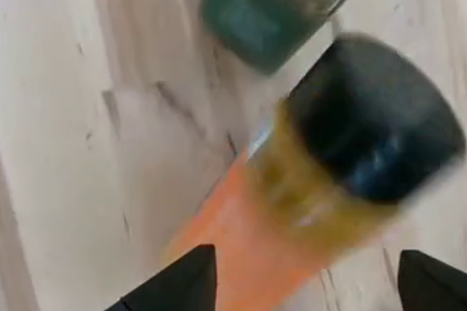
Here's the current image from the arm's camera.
### need to line up on the bottle at (x=331, y=142), how much each way
(in centimeters)
0.5 cm right, then 2.9 cm up.

### If the gripper moves 2 cm in the direction it points, is it still short of the bottle at (x=331, y=142), or not? Yes or no?
No.

